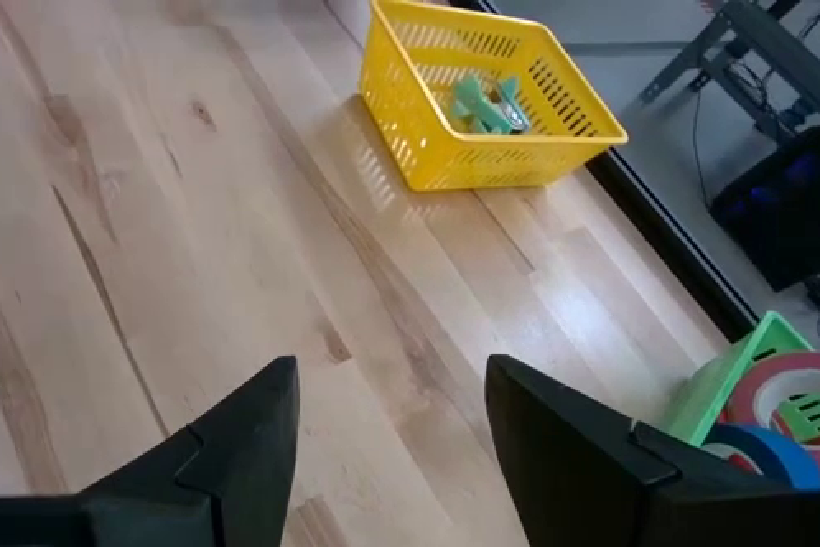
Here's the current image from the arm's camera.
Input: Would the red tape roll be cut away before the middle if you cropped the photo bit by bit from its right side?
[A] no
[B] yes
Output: B
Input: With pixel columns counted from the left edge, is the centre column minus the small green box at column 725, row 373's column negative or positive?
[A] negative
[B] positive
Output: A
